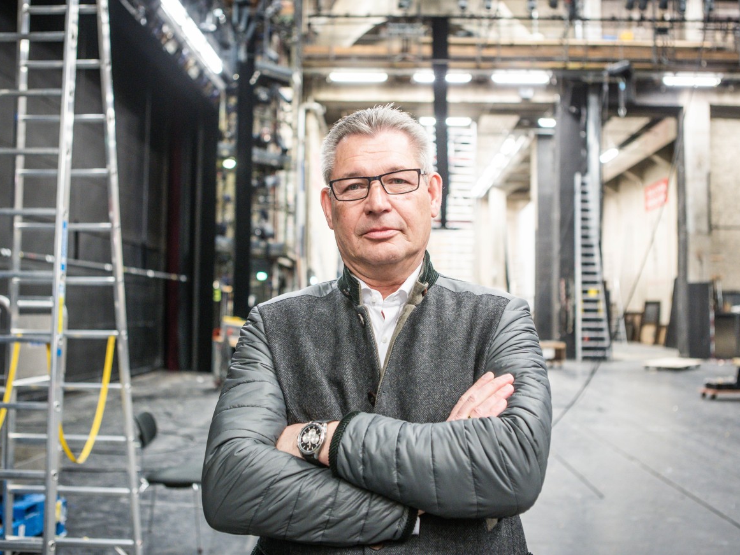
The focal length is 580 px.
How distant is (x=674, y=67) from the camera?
11966 millimetres

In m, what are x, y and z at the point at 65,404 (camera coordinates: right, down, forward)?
(-3.81, 1.59, 7.25)

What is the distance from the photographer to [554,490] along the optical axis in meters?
4.12

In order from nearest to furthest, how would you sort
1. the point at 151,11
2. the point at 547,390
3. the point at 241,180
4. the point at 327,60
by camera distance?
the point at 547,390 < the point at 151,11 < the point at 241,180 < the point at 327,60

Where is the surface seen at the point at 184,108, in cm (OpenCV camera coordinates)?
(-360, -328, 1127)

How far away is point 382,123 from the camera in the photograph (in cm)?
135

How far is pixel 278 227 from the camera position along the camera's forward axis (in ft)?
31.8

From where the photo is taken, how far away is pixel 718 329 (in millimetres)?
13846

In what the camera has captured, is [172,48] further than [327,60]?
No

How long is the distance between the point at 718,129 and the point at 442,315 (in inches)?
621

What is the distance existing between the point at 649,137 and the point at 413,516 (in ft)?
58.4

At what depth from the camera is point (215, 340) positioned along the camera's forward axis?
912 centimetres

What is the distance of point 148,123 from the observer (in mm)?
10282

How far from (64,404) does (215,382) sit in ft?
7.35

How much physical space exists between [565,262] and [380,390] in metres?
13.2

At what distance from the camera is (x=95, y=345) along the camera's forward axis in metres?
8.43

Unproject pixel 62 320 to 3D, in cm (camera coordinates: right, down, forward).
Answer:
(-111, 16, 208)

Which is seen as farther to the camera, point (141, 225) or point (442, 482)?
point (141, 225)

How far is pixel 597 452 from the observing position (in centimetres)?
518

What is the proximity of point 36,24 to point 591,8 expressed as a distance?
13316mm

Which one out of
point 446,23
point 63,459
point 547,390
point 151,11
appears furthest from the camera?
point 151,11

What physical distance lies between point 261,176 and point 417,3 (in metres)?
4.19

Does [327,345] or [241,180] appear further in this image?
[241,180]
